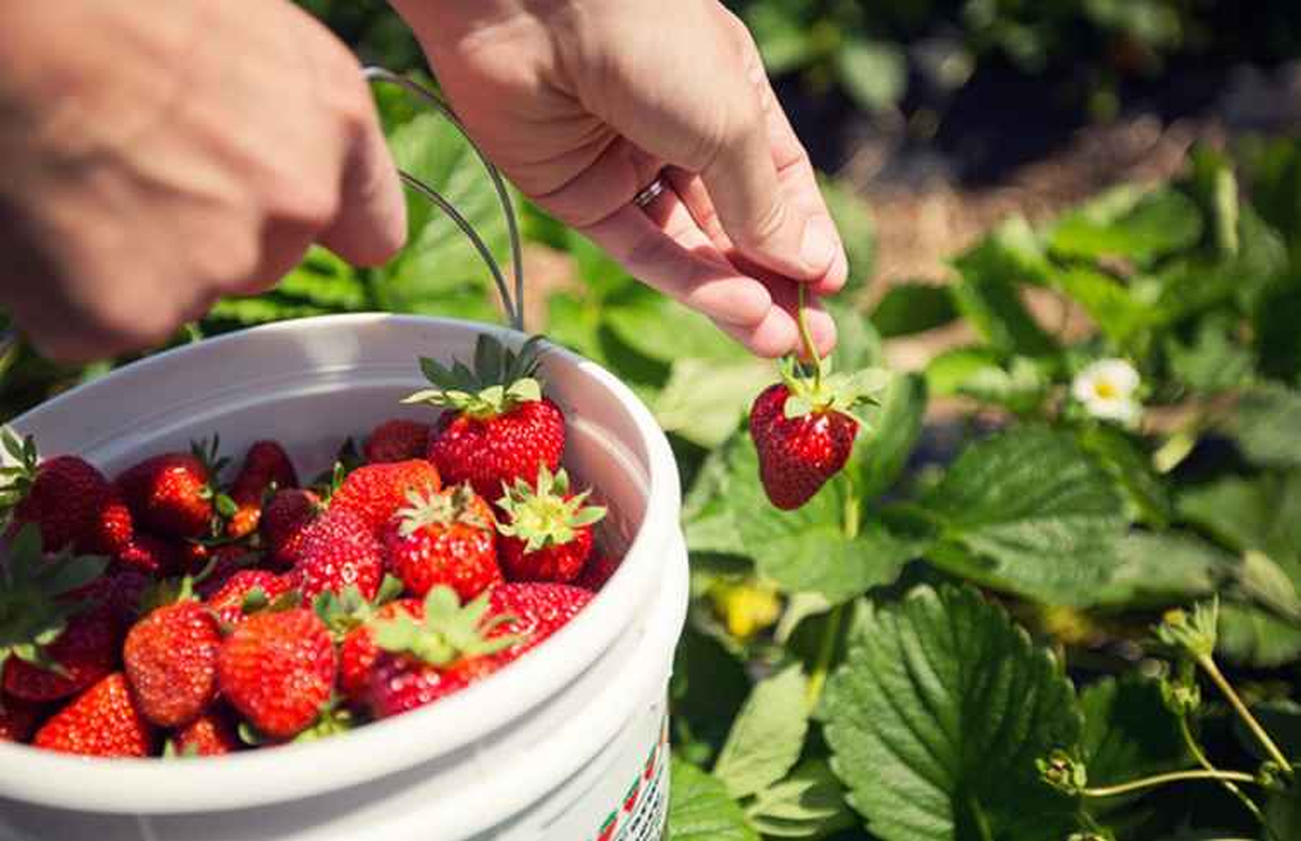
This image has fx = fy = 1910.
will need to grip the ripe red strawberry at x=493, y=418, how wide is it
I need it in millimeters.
I'd say 35 mm.

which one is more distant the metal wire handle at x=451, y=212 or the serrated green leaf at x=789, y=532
That's the serrated green leaf.

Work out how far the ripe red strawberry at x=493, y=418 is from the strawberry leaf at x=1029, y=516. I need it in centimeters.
Estimated: 21.2 cm.

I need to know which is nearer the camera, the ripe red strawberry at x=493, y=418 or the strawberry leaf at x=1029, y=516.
The ripe red strawberry is the nearer one.

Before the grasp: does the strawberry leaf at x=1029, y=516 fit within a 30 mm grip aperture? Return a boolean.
False

